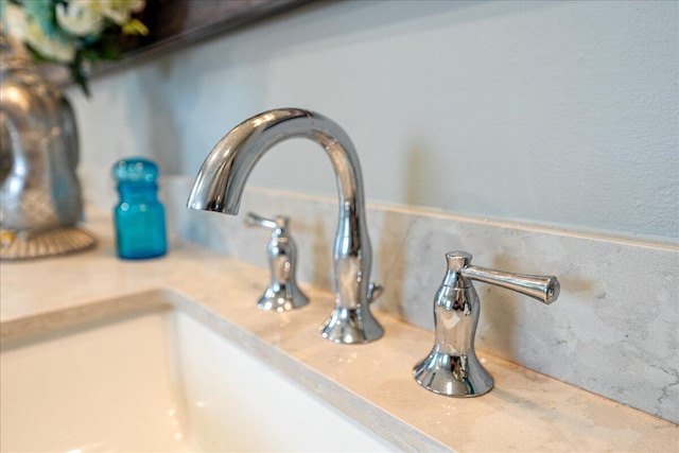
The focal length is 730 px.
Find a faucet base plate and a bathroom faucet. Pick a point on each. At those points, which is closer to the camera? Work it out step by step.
Faucet base plate: at (453, 375), depth ≈ 50.1 cm
Bathroom faucet: at (350, 225), depth ≈ 56.9 cm
Compare the depths: 50.1 < 56.9
Closer to the camera: faucet base plate
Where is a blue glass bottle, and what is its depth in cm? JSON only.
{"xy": [139, 210], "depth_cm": 82.9}
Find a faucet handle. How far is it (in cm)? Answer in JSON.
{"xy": [463, 324], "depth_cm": 49.7}
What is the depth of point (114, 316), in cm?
68.9
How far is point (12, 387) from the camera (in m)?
0.627
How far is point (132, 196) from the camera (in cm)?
83.7
